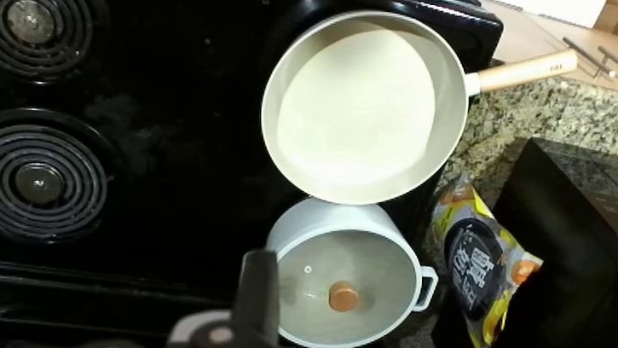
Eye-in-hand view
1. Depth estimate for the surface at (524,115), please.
97.7 cm, roughly.
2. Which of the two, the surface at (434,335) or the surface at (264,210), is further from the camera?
The surface at (434,335) sits farther back.
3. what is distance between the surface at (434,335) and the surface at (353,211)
Roughly 56.9 cm.
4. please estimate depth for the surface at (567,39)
123.1 cm or so.
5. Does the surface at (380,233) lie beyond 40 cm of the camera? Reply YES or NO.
YES.
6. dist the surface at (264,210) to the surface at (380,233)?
Somewhere around 15.0 cm.
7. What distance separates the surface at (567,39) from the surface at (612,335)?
My estimate is 67.7 cm.
